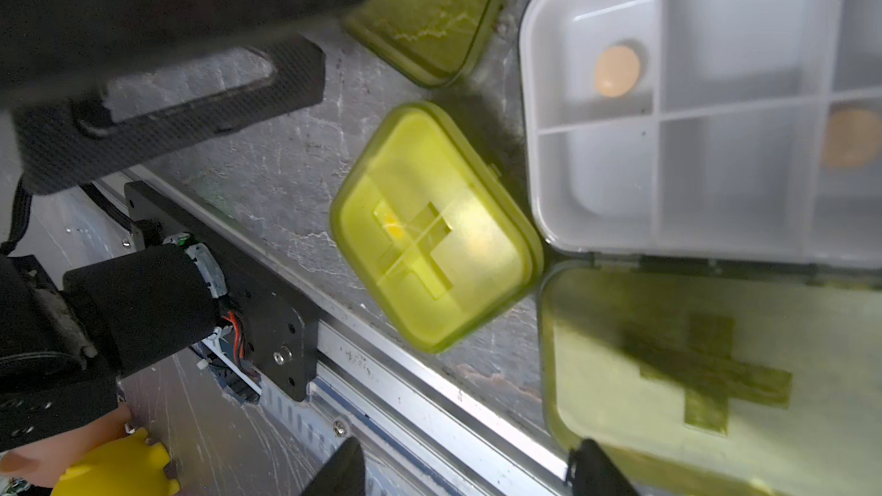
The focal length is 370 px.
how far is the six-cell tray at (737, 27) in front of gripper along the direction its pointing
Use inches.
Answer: 1.3 inches
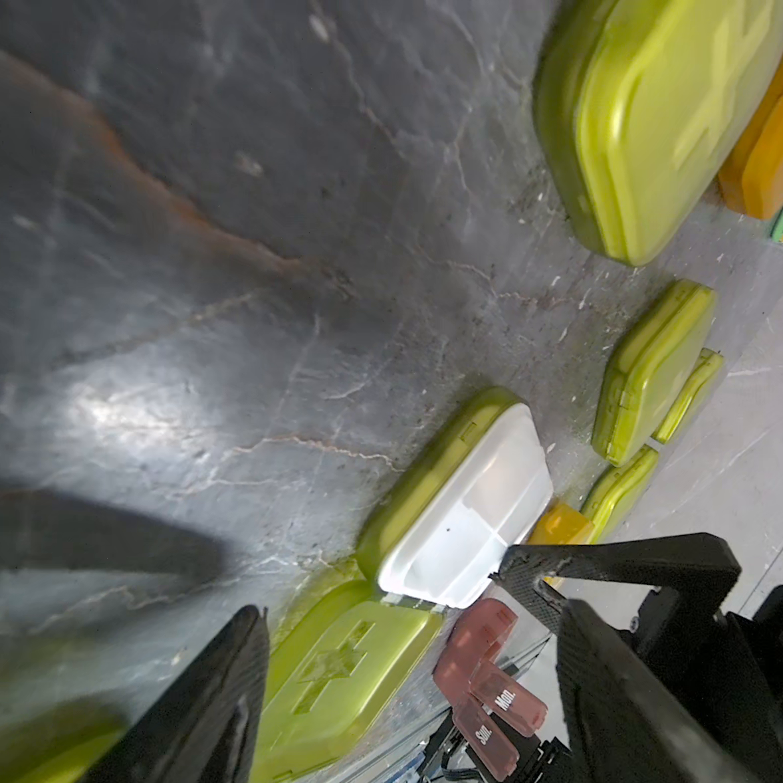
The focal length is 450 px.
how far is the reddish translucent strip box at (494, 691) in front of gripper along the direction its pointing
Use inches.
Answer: 3.4 inches
